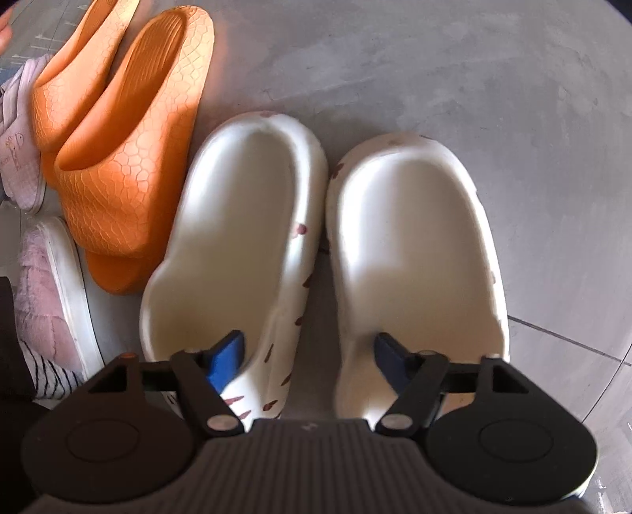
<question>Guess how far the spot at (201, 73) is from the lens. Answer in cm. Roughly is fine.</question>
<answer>17 centimeters or so.</answer>
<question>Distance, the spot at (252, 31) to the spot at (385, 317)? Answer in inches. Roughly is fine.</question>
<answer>About 8 inches apart.</answer>
